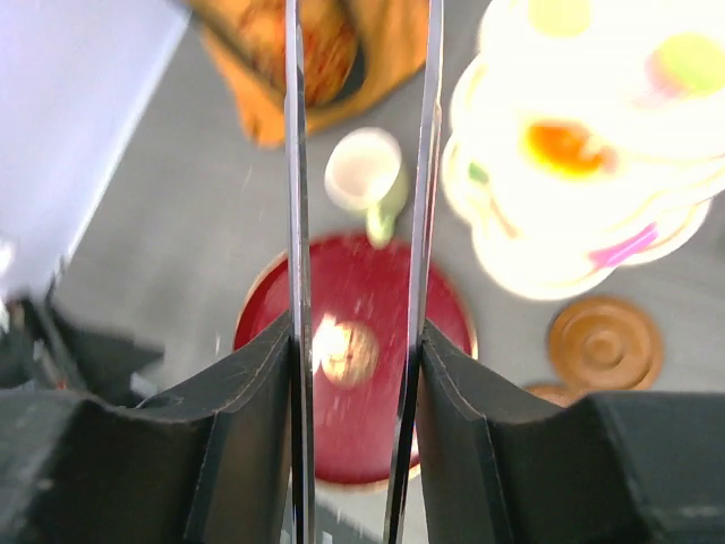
Please determine whether the spot at pixel (252, 224) is closer to the camera than the spot at pixel (589, 337).
1. Yes
2. No
=> 2
Tell me the distance from the viewpoint to the spot at pixel (102, 112).
1. 10.7 centimetres
2. 37.9 centimetres
3. 71.3 centimetres
4. 20.2 centimetres
=> 3
the camera and the spot at pixel (608, 274) more than 27 centimetres apart?
1. No
2. Yes
=> 2
how much deeper in the frame is the spot at pixel (607, 261) than the spot at pixel (593, 111)
1. 18.6 centimetres
2. 11.7 centimetres
=> 1
Along the viewing direction, how far away is the spot at pixel (572, 279)?
1. 48.3 centimetres
2. 23.9 centimetres
=> 1
